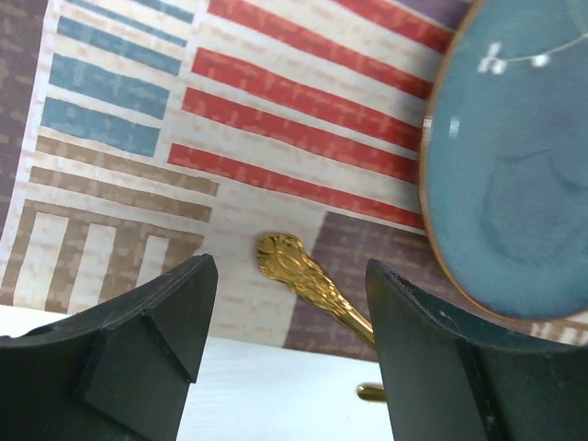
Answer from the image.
(1) is the plate located at (x=503, y=184) on the gripper's right side
Options: Yes | No
Solution: Yes
(2) Tell me how much farther the gripper must advance to line up with the gold utensil located at (x=285, y=262).
Options: 25 mm | 49 mm | 96 mm | 188 mm
Solution: 25 mm
(3) How much approach distance remains between the fingertips and the plate located at (x=503, y=184)?
Options: 111 mm | 69 mm | 177 mm
Solution: 69 mm
